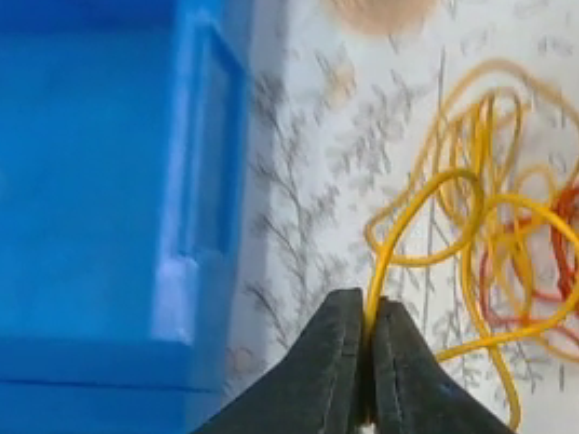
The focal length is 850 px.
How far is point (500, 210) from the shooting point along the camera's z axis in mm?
288

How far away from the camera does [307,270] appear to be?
303 millimetres

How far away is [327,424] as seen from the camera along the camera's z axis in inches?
3.42

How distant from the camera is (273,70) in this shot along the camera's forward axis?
12.77 inches

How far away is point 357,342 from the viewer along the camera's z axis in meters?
0.118

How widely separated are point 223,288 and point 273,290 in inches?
1.33

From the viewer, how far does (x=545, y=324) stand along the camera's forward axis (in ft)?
0.898

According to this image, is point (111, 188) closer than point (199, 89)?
No

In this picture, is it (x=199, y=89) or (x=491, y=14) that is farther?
(x=491, y=14)

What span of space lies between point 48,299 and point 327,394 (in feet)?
0.814

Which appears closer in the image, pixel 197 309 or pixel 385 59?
pixel 197 309

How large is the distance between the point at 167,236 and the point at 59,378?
56mm

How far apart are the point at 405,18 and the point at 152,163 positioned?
11.0cm

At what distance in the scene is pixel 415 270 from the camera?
29.3 centimetres

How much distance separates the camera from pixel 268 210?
1.024 feet

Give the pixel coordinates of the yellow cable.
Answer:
(463, 197)

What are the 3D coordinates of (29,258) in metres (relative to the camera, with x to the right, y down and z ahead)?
(-0.098, 0.016, 0.331)

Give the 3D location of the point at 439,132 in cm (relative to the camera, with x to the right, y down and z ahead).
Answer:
(5.4, -3.0, 30.1)
